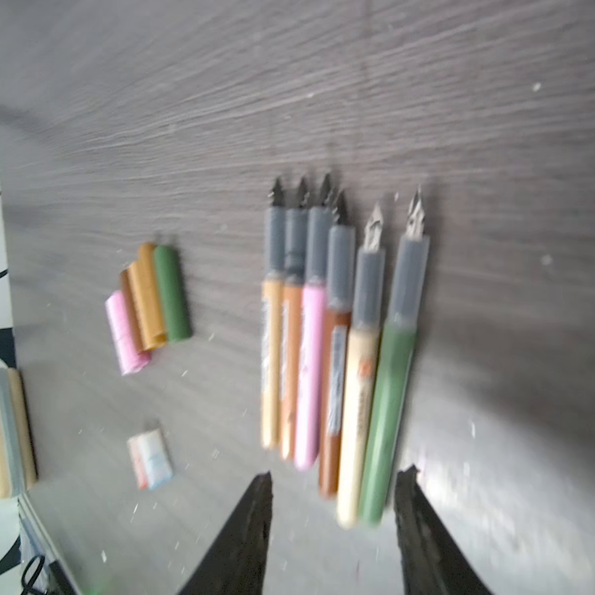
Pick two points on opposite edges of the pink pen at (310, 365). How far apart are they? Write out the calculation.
True size ~ 11.8 cm
Edges: (305, 469), (320, 188)
Size in pixels = sqrt((320 - 305)**2 + (469 - 188)**2) = 281 px
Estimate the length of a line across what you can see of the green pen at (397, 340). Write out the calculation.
True size ~ 12.1 cm
Edges: (367, 522), (421, 199)
Size in pixels = sqrt((421 - 367)**2 + (522 - 199)**2) = 327 px
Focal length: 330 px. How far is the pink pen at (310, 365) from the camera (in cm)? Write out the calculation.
Distance = focal length * true size / size in pixels = 330 * 11.8 / 281 = 13.9 cm
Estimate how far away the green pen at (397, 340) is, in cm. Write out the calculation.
Distance = focal length * true size / size in pixels = 330 * 12.1 / 327 = 12.2 cm
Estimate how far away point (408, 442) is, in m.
0.131
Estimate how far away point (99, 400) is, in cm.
32.1
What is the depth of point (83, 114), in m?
0.284
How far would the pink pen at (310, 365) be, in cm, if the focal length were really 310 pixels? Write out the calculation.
Distance = focal length * true size / size in pixels = 310 * 11.8 / 281 = 13.0 cm
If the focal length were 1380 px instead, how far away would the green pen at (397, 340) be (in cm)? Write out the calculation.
Distance = focal length * true size / size in pixels = 1380 * 12.1 / 327 = 51.1 cm
